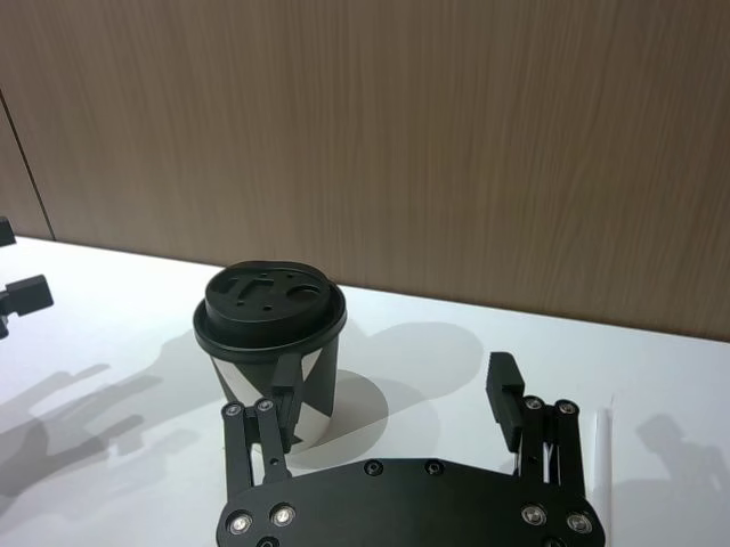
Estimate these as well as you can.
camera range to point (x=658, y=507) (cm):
25.1
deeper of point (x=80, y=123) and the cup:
point (x=80, y=123)
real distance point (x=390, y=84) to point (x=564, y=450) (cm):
31.8
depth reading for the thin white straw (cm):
28.3
